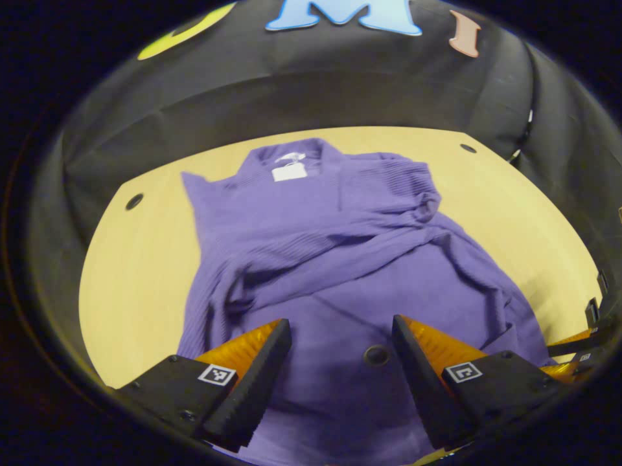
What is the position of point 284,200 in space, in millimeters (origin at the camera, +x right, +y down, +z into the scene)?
(-32, -44, 244)

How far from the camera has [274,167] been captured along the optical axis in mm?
341

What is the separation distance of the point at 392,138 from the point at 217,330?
1.819ft

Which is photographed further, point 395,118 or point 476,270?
point 395,118

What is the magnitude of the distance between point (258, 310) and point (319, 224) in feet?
0.342

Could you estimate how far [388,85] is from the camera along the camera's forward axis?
0.391 metres

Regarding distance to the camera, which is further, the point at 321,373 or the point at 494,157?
the point at 494,157

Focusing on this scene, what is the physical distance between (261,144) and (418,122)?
476mm

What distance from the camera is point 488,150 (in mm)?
437

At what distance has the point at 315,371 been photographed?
0.129 meters

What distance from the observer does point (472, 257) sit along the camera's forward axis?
0.172 meters

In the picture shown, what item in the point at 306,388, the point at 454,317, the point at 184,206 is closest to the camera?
the point at 306,388

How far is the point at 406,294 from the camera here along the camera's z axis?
168 millimetres

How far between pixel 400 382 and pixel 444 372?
0.095 m

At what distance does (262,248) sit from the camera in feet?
0.585

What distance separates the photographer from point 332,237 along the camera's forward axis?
0.613ft

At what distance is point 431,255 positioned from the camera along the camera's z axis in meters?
0.192

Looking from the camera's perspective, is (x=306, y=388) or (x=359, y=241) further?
(x=359, y=241)

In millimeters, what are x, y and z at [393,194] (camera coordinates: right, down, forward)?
(93, -51, 219)

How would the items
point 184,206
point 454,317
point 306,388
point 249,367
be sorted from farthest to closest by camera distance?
point 184,206 > point 454,317 > point 306,388 > point 249,367

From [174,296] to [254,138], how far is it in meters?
0.466

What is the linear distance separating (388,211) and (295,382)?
20.3 centimetres

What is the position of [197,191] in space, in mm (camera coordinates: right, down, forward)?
(-158, -65, 251)
